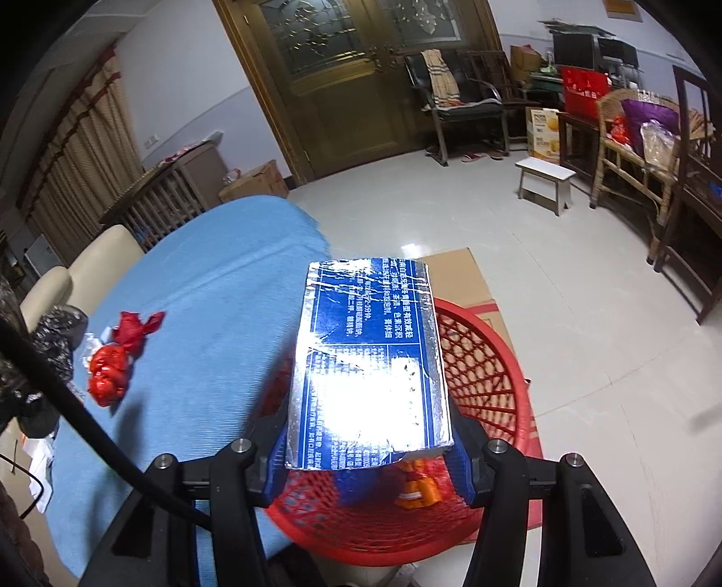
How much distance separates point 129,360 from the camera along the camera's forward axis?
0.290 meters

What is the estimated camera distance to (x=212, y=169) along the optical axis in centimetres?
188.8

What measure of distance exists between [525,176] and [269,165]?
1.981 m

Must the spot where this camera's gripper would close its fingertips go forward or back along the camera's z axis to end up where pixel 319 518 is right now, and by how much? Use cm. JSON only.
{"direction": "forward", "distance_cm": 5.0}

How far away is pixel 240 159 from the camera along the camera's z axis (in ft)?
6.939

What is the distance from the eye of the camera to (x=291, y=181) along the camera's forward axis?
2.370m

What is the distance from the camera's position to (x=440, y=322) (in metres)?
0.266

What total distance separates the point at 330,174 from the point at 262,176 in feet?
2.460

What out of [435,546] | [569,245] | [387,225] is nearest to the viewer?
[435,546]

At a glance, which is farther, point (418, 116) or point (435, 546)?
point (418, 116)

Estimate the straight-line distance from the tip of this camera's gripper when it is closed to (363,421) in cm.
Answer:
4.2

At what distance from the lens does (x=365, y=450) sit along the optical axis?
0.082m

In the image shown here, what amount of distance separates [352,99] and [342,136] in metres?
0.380

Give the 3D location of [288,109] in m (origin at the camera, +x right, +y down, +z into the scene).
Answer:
(-0.677, -1.850, 1.873)

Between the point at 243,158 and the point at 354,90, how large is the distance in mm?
1184

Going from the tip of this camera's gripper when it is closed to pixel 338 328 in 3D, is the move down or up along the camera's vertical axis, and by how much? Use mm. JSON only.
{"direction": "up", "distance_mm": 33}

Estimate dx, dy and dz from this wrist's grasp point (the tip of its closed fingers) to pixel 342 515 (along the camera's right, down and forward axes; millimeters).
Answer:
(-20, 128, 60)

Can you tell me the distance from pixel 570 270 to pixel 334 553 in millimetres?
1214

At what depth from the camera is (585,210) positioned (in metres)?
1.097

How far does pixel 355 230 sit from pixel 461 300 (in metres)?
1.247

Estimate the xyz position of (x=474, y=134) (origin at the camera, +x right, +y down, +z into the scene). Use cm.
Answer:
(100.0, -168.4, 199.8)

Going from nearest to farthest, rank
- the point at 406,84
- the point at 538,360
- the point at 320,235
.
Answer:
1. the point at 320,235
2. the point at 538,360
3. the point at 406,84

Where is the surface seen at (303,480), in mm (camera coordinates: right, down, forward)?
(-50, 134, 199)

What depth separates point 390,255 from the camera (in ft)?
4.283

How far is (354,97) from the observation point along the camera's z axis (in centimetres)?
185.8

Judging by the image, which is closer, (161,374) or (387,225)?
(161,374)

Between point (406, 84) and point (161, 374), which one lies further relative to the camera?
point (406, 84)
